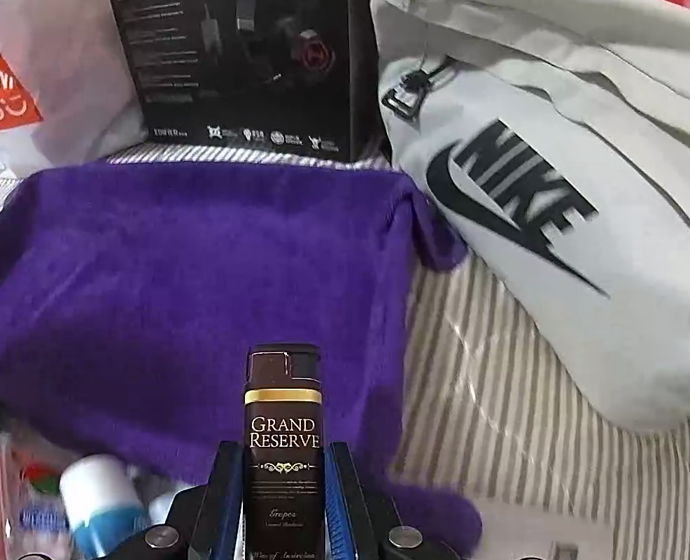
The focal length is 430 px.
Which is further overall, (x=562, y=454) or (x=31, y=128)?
(x=31, y=128)

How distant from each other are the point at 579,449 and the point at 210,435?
199 mm

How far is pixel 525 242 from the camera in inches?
8.82

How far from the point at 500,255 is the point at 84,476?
250mm

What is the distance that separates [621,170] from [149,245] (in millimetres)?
299

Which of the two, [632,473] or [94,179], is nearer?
[632,473]

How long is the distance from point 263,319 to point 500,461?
0.154 metres

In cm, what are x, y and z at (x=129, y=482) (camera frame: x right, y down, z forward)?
(-9.7, 9.0, 16.2)

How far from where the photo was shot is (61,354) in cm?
22.5

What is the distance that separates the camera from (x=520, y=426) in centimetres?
21.0

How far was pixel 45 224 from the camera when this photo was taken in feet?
1.017

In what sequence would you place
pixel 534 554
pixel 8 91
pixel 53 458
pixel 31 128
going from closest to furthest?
pixel 534 554
pixel 53 458
pixel 8 91
pixel 31 128

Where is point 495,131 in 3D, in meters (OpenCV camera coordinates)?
(0.087, -0.087, 0.228)

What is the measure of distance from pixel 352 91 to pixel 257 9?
9.9 centimetres

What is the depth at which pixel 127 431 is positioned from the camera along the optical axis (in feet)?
0.529

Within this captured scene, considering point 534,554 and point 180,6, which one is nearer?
point 534,554

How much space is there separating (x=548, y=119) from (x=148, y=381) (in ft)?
0.865

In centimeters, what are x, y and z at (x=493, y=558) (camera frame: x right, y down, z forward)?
(7.1, 12.0, 15.6)

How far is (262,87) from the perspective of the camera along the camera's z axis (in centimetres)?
33.3

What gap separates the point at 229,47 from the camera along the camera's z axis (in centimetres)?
30.9

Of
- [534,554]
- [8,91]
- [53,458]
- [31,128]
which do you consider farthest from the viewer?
[31,128]

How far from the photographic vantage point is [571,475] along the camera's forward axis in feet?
0.620

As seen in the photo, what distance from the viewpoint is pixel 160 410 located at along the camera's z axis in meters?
0.204
